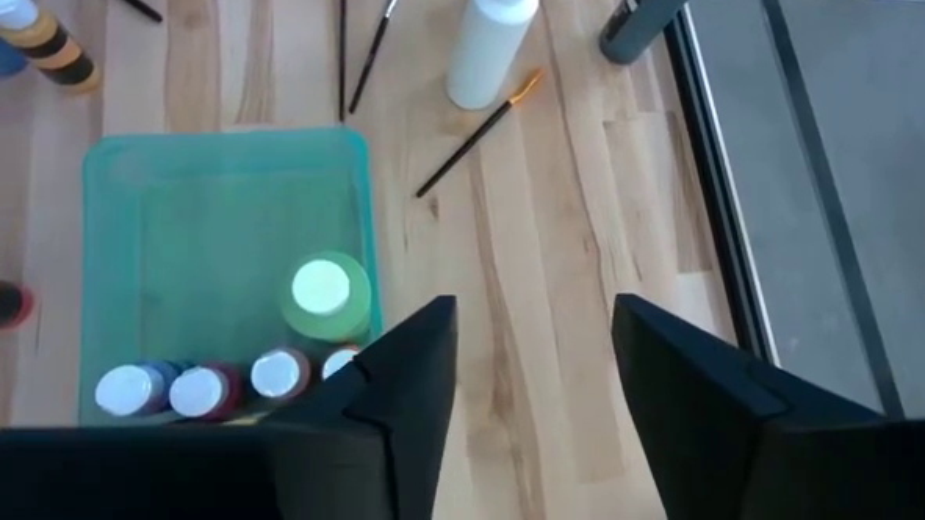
<question>need to line the fingers up with the green bin located at (110, 184), which way, left or right?</question>
<answer>Left</answer>
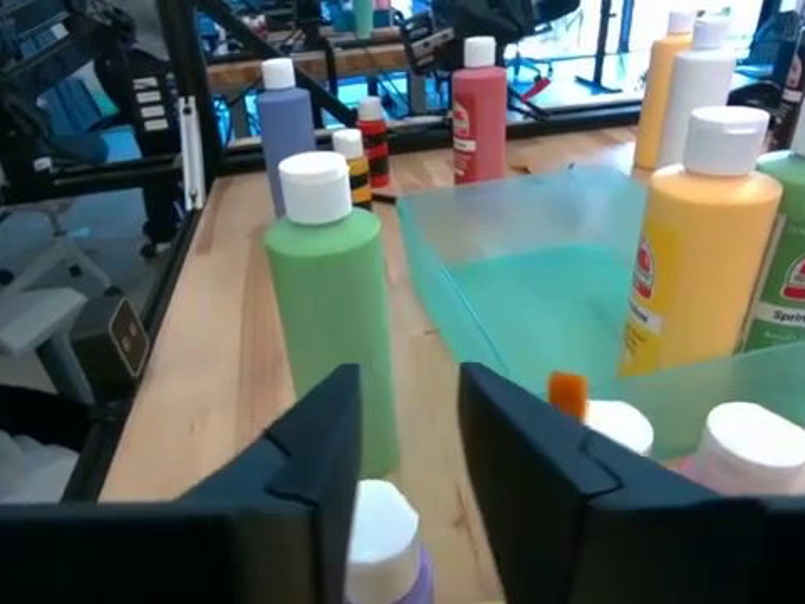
<question>need to line the fingers up with the green bottle located at (326, 311), which way, left or right?</question>
<answer>Left</answer>
